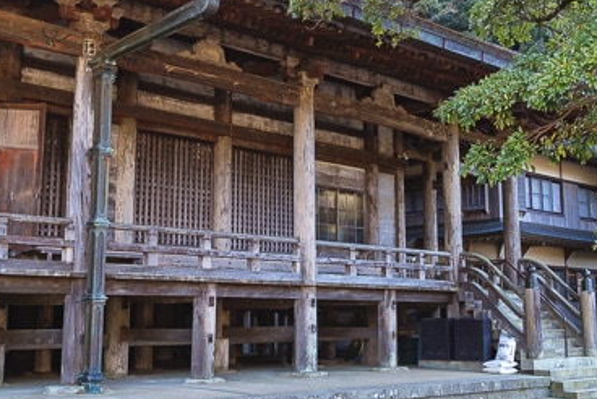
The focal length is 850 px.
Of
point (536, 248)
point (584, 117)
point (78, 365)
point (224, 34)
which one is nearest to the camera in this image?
point (584, 117)

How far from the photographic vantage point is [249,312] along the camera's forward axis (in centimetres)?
1607

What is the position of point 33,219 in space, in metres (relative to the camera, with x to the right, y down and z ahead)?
(-3.06, 0.22, 9.98)

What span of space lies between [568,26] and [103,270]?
249 inches

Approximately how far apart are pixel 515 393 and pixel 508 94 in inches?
247

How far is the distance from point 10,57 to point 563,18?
739 centimetres

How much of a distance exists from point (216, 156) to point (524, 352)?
238 inches

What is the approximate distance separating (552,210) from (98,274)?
17493 millimetres

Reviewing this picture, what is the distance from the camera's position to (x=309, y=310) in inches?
510

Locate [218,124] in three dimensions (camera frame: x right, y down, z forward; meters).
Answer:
(-1.31, -1.24, 13.82)

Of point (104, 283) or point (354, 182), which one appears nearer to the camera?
point (104, 283)

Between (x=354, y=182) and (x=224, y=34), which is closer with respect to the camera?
(x=224, y=34)

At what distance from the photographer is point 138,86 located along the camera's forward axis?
1308 centimetres

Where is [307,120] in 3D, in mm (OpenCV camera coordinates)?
(142, -1232, 13173)

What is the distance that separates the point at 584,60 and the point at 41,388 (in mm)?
7410

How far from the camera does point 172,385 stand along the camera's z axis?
37.2 feet

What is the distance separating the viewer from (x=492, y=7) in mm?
9523

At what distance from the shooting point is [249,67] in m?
14.2

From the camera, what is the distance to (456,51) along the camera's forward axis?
44.2 feet

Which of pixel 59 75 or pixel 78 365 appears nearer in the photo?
pixel 78 365

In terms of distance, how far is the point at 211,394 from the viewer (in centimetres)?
1009

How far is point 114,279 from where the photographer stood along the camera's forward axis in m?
11.0

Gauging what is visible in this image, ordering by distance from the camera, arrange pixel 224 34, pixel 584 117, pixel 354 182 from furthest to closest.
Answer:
pixel 354 182 → pixel 224 34 → pixel 584 117
